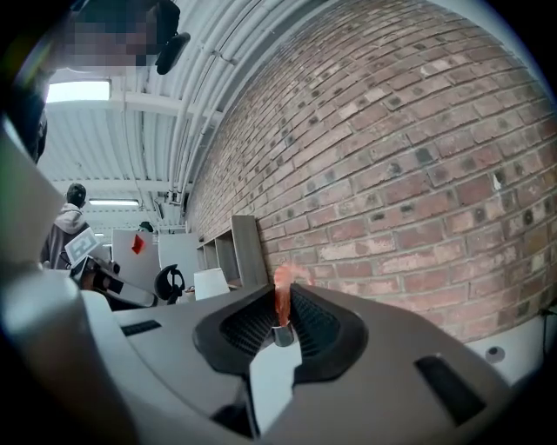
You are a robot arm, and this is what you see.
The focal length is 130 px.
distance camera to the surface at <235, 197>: 86.9cm
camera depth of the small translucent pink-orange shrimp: 10.3cm
